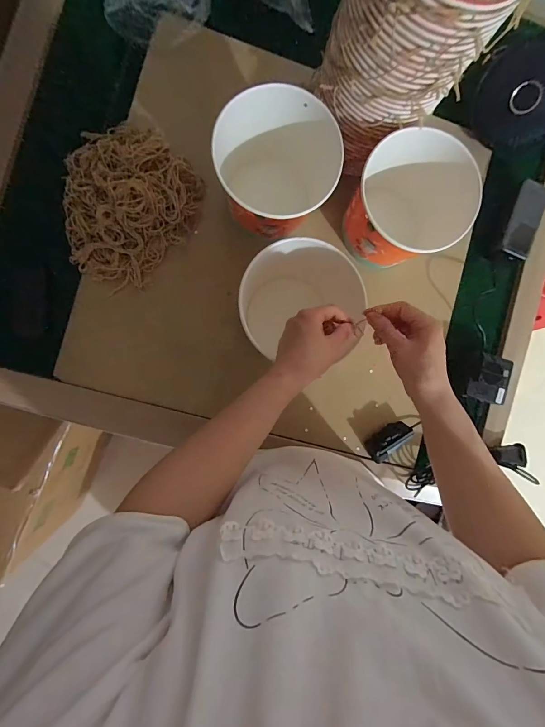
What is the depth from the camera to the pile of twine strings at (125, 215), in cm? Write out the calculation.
Opposite edges: (124, 123), (124, 286)
Actual size across the view ~ 23.3 cm
Apparent size = 286 - 123 = 163 px
Focal length ~ 340 px
Depth = focal length * actual size / apparent size = 340 * 23.3 / 163 = 48.6 cm
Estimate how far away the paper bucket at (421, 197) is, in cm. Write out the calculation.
Opposite edges: (407, 127), (407, 260)
Actual size across the view ~ 19.6 cm
Apparent size = 260 - 127 = 133 px
Depth = focal length * actual size / apparent size = 340 * 19.6 / 133 = 50.1 cm
